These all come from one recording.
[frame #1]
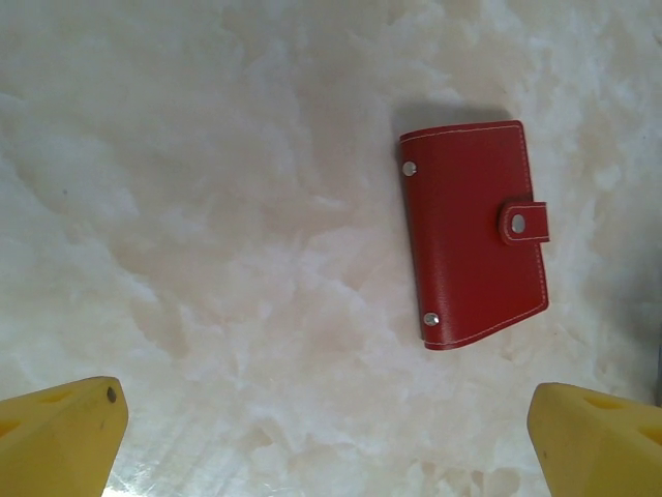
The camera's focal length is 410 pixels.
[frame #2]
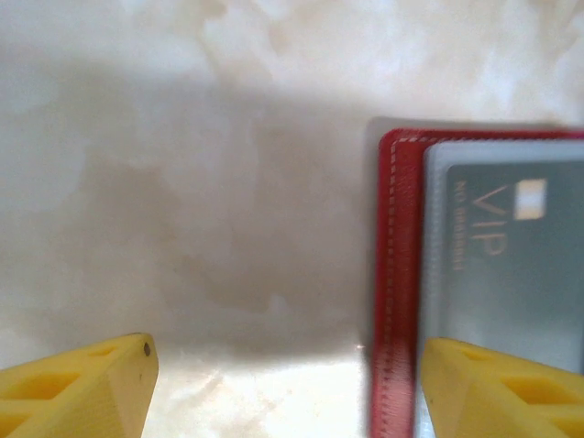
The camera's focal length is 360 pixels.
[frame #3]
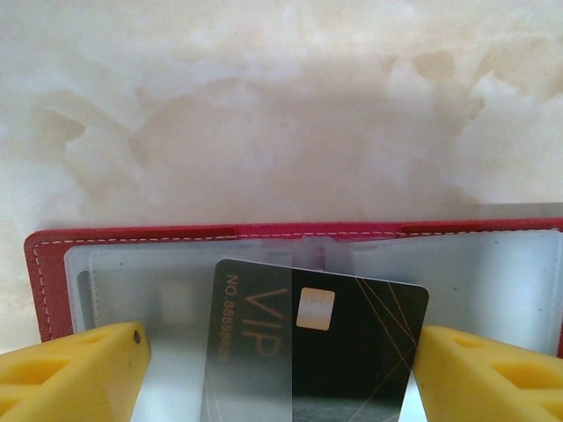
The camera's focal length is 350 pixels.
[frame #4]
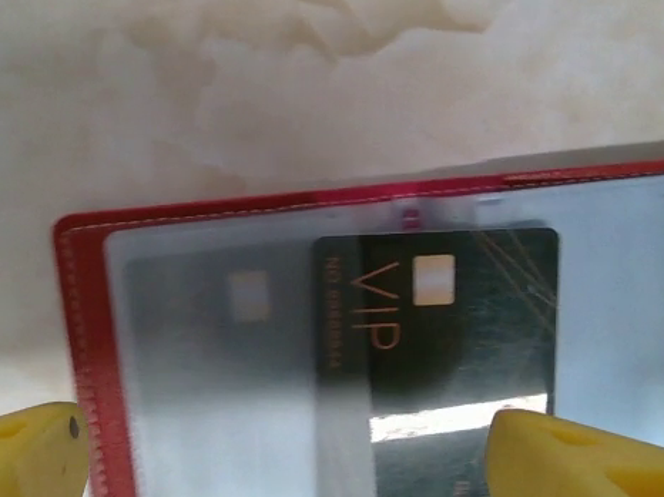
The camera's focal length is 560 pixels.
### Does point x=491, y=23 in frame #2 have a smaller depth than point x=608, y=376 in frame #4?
Yes

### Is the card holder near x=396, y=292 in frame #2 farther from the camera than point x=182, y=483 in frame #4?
No

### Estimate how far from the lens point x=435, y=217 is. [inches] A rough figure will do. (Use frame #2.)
Roughly 4 inches

